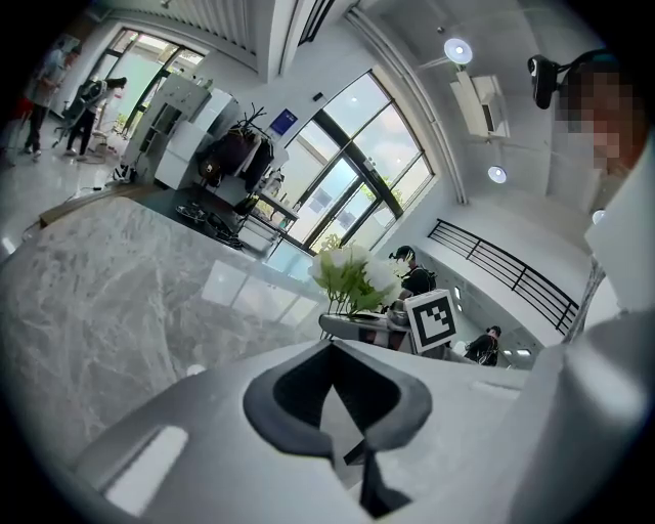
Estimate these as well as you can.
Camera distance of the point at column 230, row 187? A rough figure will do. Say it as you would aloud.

eight feet

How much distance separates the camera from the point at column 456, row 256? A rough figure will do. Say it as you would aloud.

twelve feet

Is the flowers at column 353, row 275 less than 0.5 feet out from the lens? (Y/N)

N

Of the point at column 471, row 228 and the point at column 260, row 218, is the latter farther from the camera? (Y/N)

N

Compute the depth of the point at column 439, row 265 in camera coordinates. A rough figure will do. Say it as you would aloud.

fifteen feet

